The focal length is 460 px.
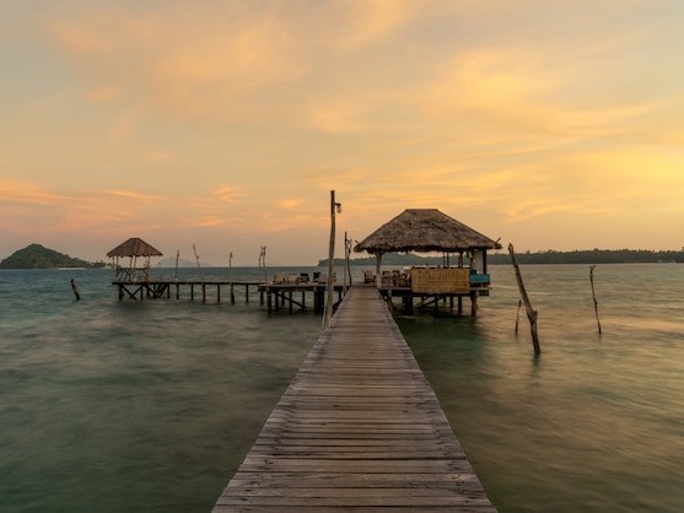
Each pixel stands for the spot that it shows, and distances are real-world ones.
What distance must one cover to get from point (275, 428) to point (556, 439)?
6506mm

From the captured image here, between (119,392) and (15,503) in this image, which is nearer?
(15,503)

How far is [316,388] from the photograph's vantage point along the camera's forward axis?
677 cm

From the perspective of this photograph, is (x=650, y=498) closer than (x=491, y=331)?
Yes

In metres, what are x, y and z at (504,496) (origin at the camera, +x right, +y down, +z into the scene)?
(2.41, 3.57, 6.88)

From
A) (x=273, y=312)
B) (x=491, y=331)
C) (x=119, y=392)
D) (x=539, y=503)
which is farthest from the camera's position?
(x=273, y=312)

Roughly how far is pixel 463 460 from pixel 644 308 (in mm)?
40298

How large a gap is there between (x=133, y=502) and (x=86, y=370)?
11.0 m

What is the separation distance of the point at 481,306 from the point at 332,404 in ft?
111

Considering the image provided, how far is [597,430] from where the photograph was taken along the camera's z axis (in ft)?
31.7

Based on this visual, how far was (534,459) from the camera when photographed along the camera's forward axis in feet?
26.4

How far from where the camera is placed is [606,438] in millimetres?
9168

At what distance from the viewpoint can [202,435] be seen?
9.38 meters

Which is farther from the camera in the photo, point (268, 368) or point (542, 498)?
point (268, 368)

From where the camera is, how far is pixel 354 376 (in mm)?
7491

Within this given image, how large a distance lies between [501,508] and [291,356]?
12.2 meters

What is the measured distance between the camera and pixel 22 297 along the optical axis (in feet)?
175

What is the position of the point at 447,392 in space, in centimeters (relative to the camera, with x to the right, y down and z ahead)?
(283, 365, 1240)

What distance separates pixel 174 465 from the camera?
7.88 metres

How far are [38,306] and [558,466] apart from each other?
154 ft

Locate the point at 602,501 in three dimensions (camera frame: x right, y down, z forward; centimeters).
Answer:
(376, 355, 674)

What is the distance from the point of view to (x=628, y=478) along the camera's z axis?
24.6 ft

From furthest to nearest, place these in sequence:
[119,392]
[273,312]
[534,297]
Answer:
[534,297]
[273,312]
[119,392]
